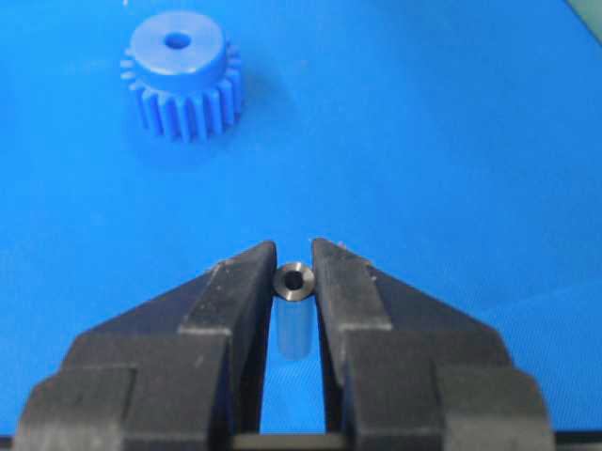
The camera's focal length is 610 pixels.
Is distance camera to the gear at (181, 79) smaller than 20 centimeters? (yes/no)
no
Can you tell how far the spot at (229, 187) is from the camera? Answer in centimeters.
About 31.3 centimeters.
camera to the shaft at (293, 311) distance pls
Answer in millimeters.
About 158 millimeters.
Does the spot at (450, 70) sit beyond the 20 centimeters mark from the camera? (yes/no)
yes
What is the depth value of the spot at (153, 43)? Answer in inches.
It's 12.3 inches away.
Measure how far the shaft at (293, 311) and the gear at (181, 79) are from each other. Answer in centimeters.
Roughly 18.6 centimeters in a straight line.
